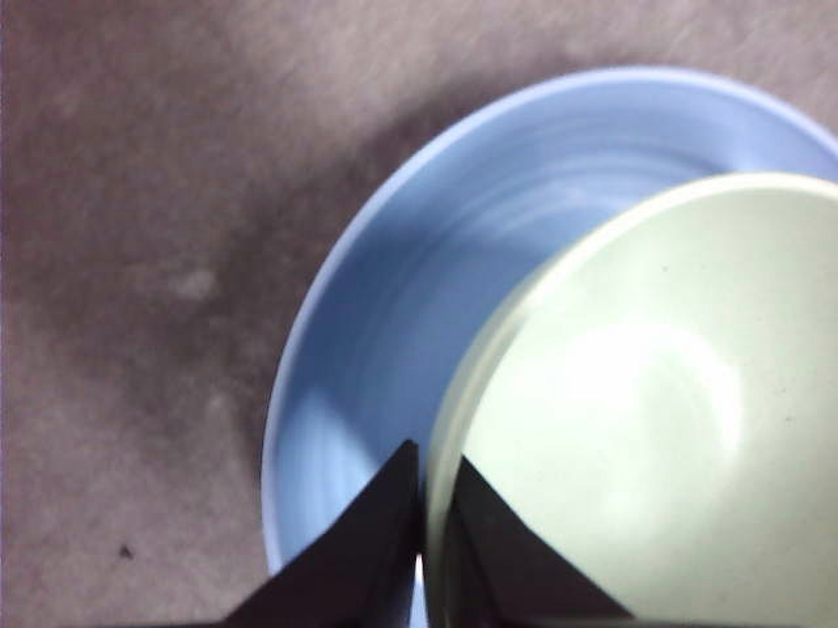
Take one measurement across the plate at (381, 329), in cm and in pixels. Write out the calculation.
Real span ≈ 14.7 cm
Edges: (267, 421), (741, 85)
Span in pixels = √((741 − 267)² + (421 − 85)²) = 581 px
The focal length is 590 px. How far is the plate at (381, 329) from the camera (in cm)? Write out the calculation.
Depth = focal length × real span / span in pixels = 590 × 14.7 / 581 = 14.9 cm
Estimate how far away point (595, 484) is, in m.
0.157
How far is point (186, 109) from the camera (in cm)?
15.0
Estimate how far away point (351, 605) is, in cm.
6.9
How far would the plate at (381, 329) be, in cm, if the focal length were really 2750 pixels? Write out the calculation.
Depth = focal length × real span / span in pixels = 2750 × 14.7 / 581 = 69.6 cm
